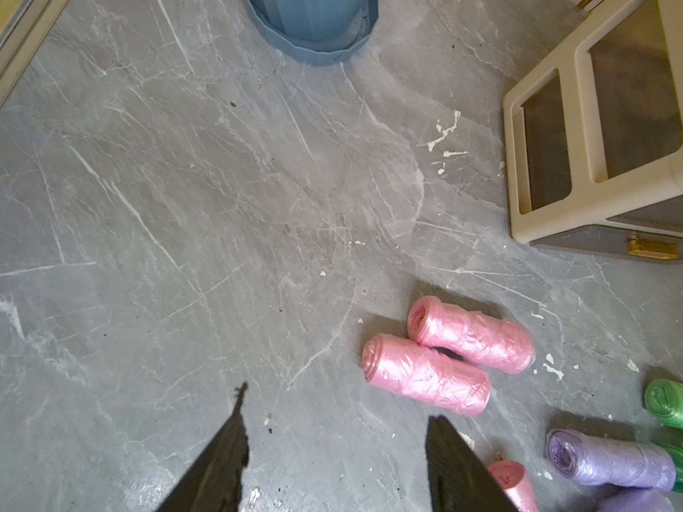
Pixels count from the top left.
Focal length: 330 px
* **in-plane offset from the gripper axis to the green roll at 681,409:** Right by 321 mm, down by 173 mm
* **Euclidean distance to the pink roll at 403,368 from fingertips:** 166 mm
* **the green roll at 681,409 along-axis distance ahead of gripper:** 145 mm
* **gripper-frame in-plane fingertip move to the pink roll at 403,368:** Right by 54 mm, down by 100 mm
